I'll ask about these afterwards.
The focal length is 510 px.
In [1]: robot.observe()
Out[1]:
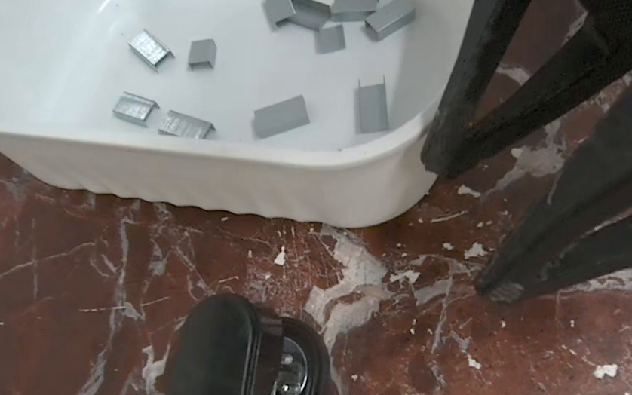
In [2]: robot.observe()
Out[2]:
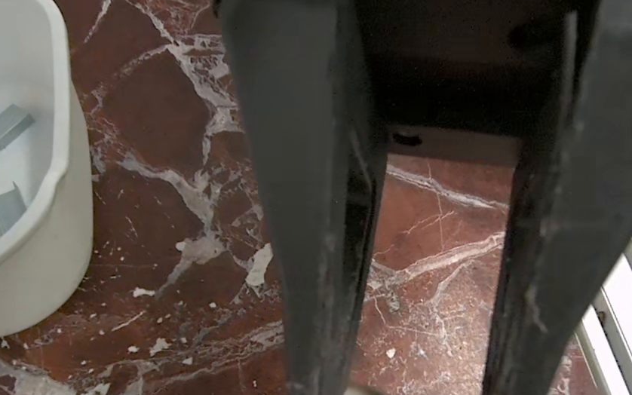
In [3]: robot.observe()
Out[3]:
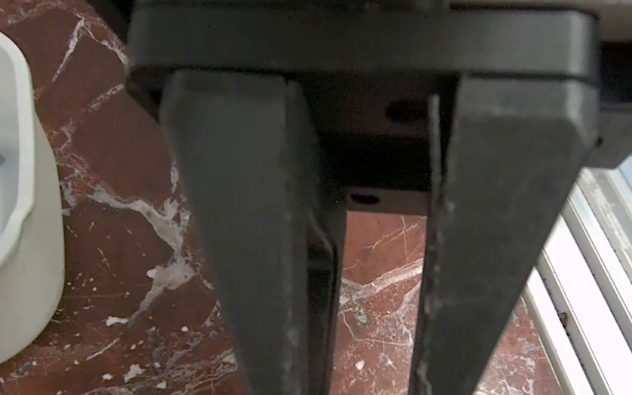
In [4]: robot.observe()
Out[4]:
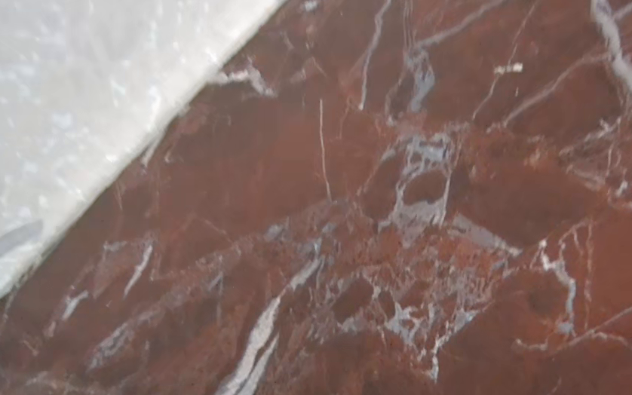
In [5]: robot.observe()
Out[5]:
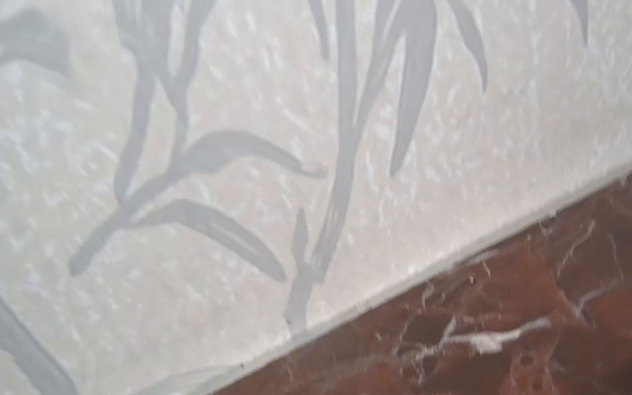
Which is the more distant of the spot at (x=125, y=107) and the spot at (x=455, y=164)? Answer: the spot at (x=455, y=164)
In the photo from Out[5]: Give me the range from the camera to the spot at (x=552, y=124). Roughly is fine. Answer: approx. 54 cm
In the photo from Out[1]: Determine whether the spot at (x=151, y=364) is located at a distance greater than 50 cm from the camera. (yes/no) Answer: no
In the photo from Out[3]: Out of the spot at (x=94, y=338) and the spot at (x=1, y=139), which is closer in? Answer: the spot at (x=94, y=338)
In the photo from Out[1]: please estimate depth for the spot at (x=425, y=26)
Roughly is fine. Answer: approx. 27 cm
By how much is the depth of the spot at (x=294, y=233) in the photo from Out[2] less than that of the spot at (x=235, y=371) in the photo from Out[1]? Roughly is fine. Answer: 6 cm
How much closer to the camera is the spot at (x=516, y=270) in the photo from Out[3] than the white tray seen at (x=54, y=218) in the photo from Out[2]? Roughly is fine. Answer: 14 cm
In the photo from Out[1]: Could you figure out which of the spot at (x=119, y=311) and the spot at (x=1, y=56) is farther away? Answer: the spot at (x=1, y=56)
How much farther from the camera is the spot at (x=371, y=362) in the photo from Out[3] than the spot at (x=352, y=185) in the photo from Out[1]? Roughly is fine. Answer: 5 cm
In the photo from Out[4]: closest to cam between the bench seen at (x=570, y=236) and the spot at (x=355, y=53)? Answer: the bench seen at (x=570, y=236)
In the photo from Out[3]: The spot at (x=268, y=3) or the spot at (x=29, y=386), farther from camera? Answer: the spot at (x=29, y=386)
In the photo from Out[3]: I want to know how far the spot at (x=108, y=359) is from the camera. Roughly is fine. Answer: approx. 24 cm
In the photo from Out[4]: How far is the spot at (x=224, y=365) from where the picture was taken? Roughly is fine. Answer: approx. 24 cm
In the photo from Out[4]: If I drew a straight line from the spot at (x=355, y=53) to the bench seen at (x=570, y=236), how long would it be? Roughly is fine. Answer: approx. 15 cm
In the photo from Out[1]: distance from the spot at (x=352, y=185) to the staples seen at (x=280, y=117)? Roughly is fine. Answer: approx. 9 cm
